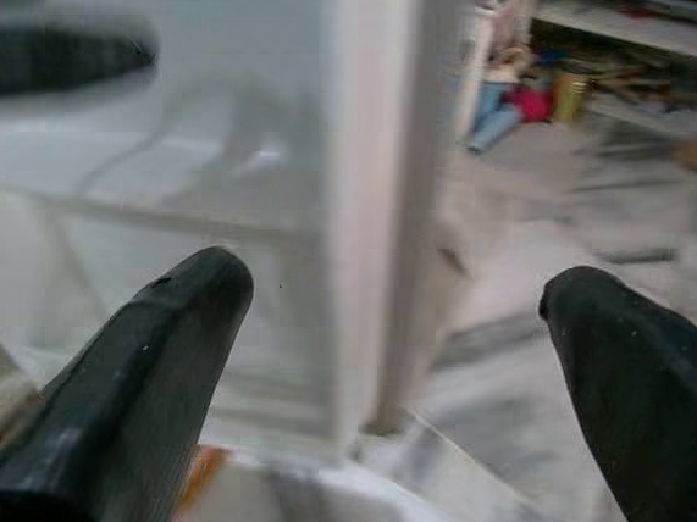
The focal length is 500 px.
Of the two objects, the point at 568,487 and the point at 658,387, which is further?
the point at 568,487

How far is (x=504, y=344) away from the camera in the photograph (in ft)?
3.264

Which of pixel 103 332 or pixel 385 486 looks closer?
pixel 103 332

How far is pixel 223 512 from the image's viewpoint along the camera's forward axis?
775 millimetres

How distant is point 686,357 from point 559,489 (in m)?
0.875

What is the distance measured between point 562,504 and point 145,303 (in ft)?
2.914

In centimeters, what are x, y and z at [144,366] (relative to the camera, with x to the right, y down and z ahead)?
(-2.6, 1.4, 6.4)

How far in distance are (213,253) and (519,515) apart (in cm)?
83.0

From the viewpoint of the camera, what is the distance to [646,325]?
0.236 ft

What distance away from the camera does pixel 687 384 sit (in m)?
0.062

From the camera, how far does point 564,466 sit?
825 millimetres

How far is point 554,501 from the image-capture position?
78.6cm

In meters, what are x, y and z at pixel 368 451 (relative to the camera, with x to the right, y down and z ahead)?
(0.033, 0.324, 0.832)

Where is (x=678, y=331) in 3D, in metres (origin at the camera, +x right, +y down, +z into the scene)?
(0.047, 0.010, 0.069)

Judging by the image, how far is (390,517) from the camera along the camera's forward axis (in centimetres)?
76.5

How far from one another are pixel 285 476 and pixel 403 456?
200 millimetres

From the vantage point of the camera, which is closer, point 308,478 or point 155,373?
point 155,373

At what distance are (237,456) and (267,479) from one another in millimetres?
66

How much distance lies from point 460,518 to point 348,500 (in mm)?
178

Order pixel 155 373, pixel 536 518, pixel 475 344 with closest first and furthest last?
pixel 155 373 → pixel 536 518 → pixel 475 344

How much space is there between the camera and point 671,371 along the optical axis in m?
0.064

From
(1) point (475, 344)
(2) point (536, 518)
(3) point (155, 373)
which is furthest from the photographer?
(1) point (475, 344)

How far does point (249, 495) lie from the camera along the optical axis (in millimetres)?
790
